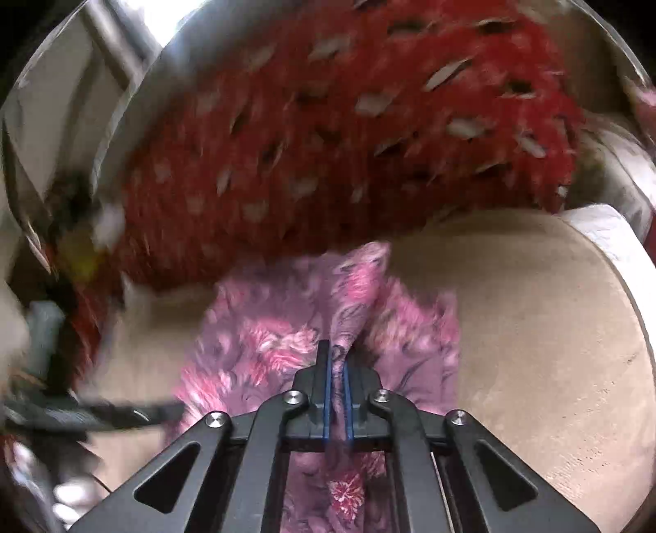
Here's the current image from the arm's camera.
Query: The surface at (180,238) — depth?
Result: Somewhere near 43.3 cm.
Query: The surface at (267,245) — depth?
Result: Somewhere near 40.3 cm.
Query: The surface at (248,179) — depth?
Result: Somewhere near 32.2 cm.
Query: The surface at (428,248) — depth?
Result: Somewhere near 21.3 cm.
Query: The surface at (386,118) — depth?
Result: Somewhere near 23.2 cm.
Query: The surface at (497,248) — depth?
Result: Somewhere near 17.1 cm.
